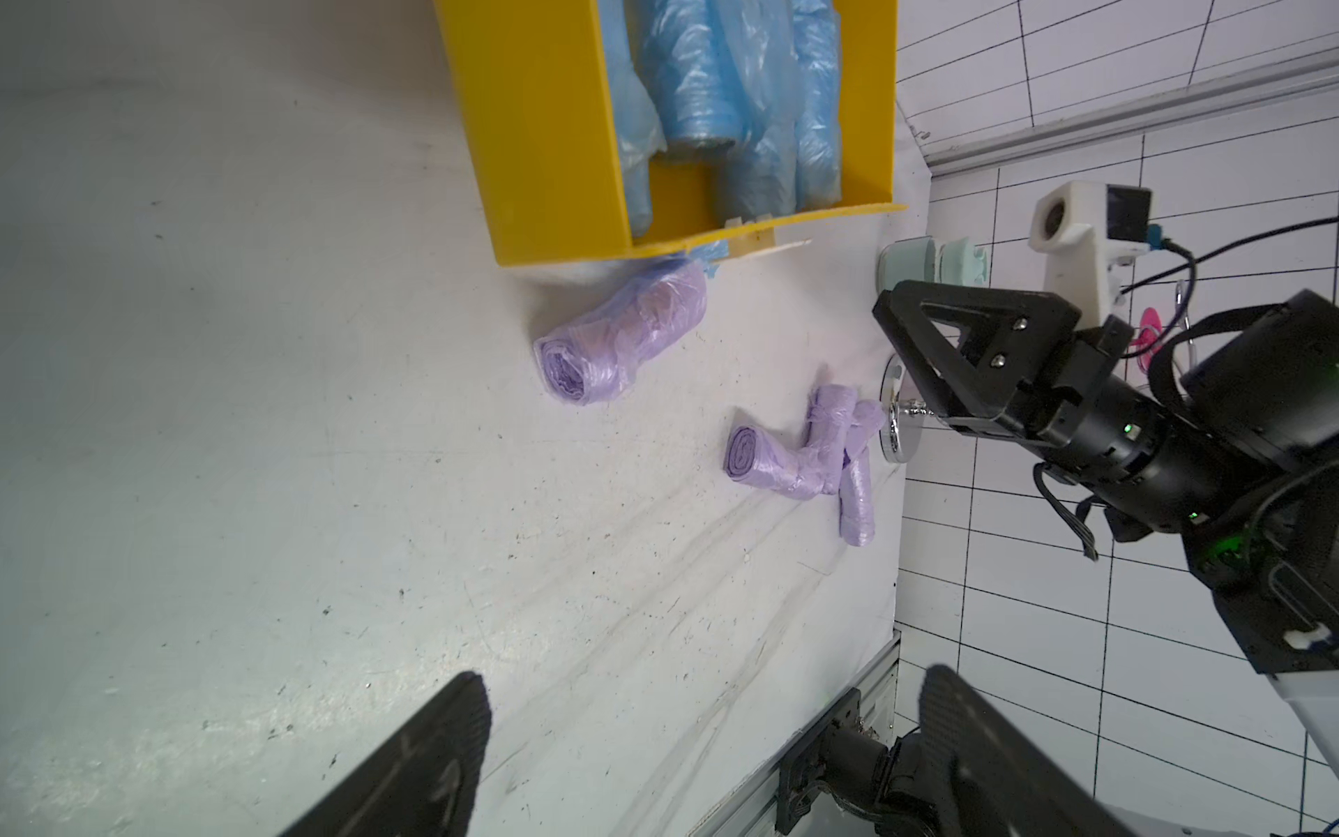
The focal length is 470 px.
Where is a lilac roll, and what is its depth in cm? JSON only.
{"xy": [593, 353], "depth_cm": 21.3}
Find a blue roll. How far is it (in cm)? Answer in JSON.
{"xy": [685, 68], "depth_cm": 14.9}
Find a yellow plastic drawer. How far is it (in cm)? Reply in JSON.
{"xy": [523, 47], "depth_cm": 10.2}
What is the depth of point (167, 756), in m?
0.141
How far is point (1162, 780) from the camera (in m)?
0.564
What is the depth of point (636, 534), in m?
0.290
